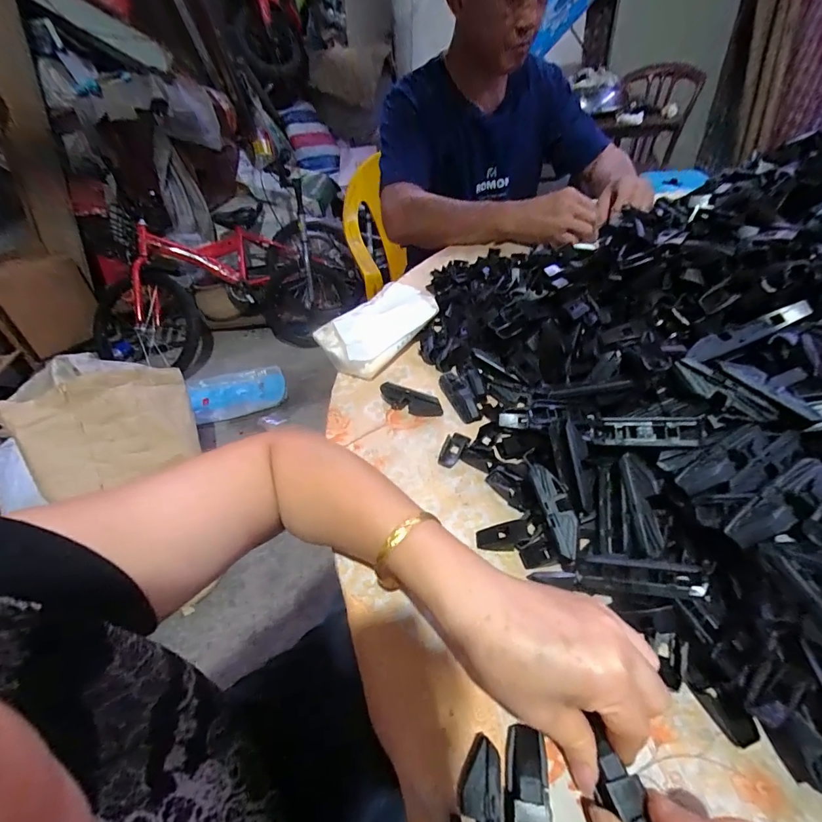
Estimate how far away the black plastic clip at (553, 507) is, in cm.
30.9
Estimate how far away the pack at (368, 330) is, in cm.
49.8
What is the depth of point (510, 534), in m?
0.318
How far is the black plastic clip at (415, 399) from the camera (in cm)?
43.6
